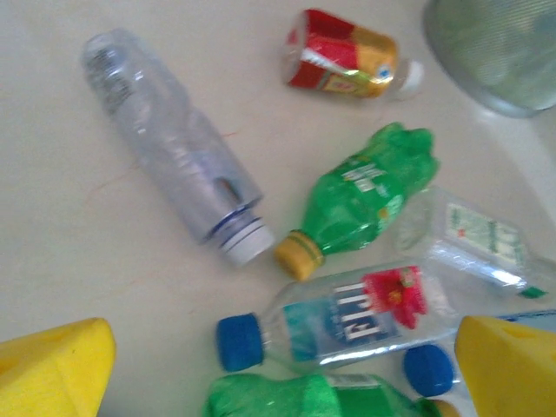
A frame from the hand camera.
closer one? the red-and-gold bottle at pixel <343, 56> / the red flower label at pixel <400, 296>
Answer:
the red flower label
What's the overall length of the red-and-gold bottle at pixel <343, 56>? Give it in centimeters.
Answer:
~13.4 cm
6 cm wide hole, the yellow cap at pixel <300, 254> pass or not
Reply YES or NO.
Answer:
YES
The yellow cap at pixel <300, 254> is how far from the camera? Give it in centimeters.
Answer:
~22.3 cm
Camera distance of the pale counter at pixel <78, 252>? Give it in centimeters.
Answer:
~22.0 cm
